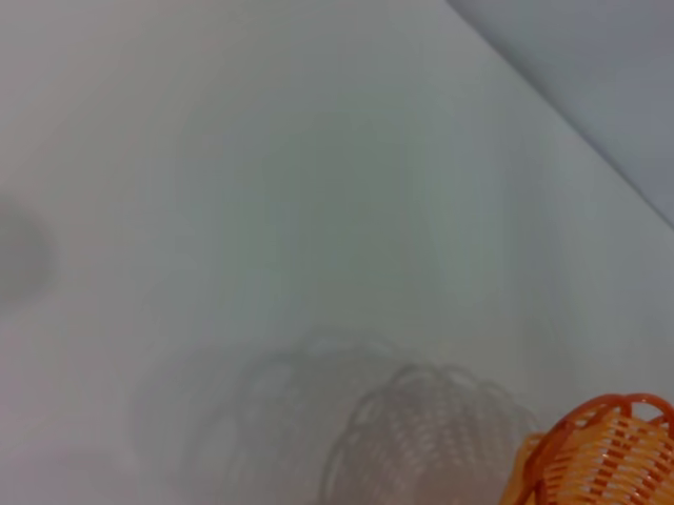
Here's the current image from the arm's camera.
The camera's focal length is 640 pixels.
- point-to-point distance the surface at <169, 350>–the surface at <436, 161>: 190 mm
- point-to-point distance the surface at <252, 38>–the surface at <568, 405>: 256 mm
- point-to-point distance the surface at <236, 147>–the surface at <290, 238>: 38 mm
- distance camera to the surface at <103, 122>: 193 mm
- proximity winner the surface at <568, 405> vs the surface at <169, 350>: the surface at <169, 350>
